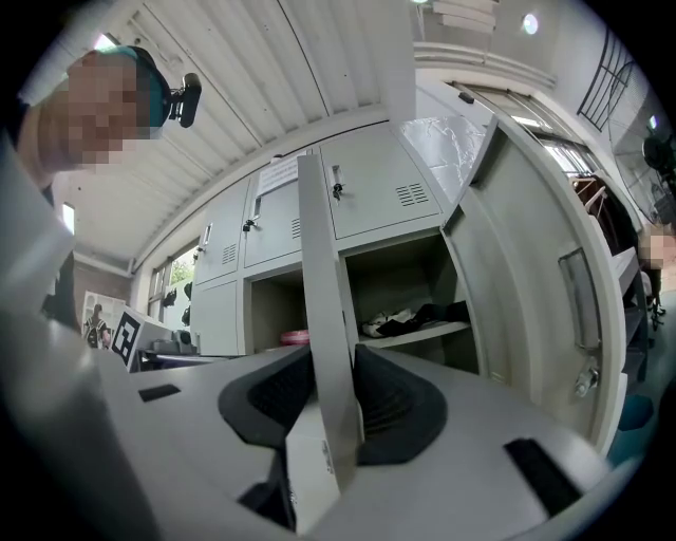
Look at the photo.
larger camera distance the spot at pixel 263,176 or the spot at pixel 446,189: spot at pixel 263,176
the spot at pixel 203,172–the spot at pixel 263,176 distance (millimeters): 1649
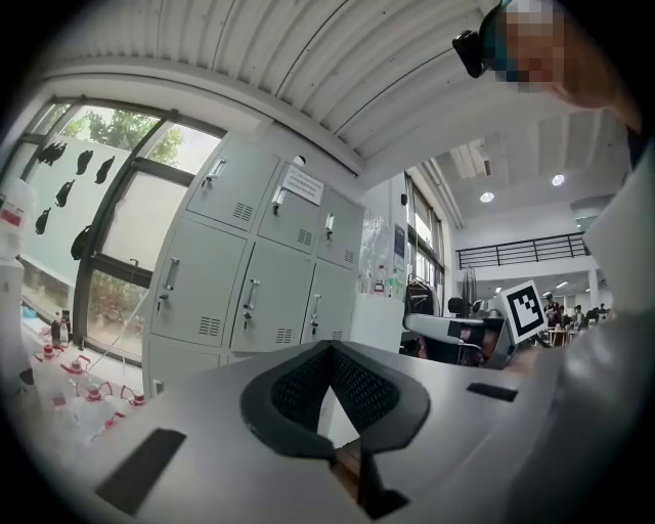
larger camera distance the spot at pixel 313,157 or the spot at pixel 257,216: spot at pixel 313,157
the spot at pixel 257,216–the spot at pixel 394,217 distance (millimeters): 2094
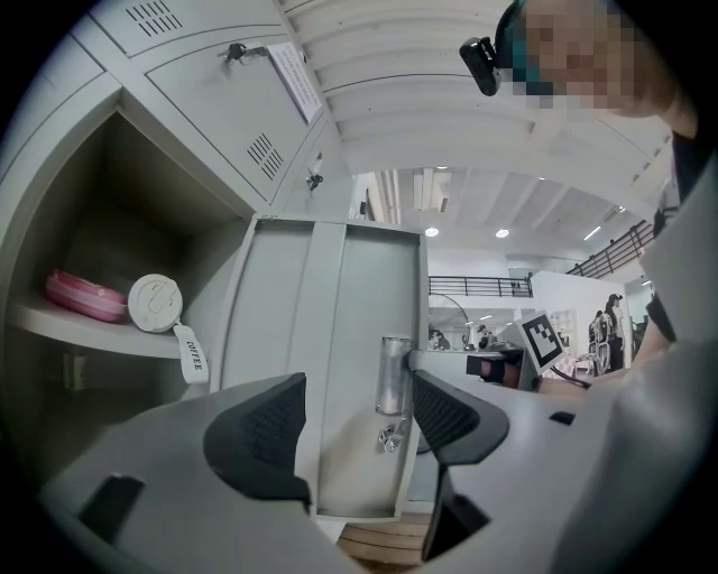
larger camera distance the spot at pixel 356,380 or the spot at pixel 481,187: spot at pixel 481,187
the spot at pixel 323,424–the spot at pixel 318,187 distance (millimeters): 486
